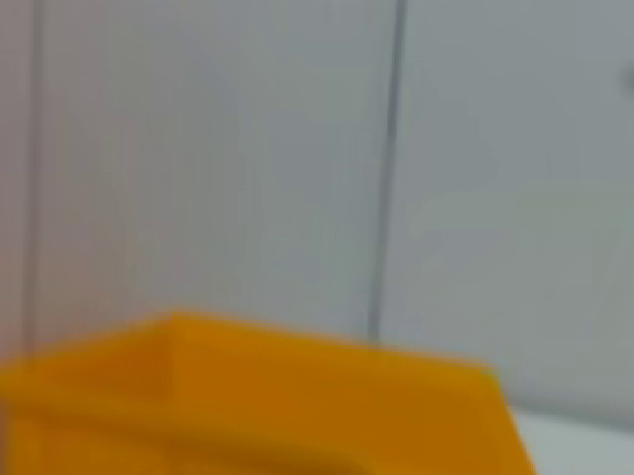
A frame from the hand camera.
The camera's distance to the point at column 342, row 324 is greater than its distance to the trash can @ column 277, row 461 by 16.9 inches.
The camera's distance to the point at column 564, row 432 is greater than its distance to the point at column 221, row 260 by 4.9 inches.
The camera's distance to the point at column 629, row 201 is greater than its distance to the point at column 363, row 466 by 16.2 inches.
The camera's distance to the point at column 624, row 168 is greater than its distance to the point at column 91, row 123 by 10.1 inches.
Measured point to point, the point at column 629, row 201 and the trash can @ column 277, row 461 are 18.8 inches apart.
